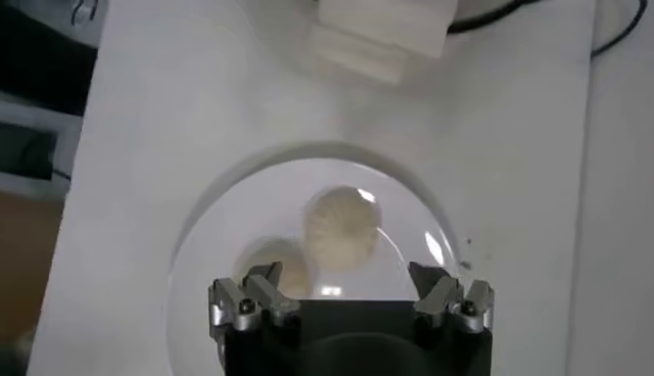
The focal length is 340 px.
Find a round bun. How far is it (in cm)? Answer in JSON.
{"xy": [341, 220], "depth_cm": 36.7}
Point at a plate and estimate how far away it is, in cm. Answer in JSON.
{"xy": [255, 216], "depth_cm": 35.0}
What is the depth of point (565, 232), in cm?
42.0
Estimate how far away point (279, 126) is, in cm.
37.3
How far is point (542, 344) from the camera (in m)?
0.408
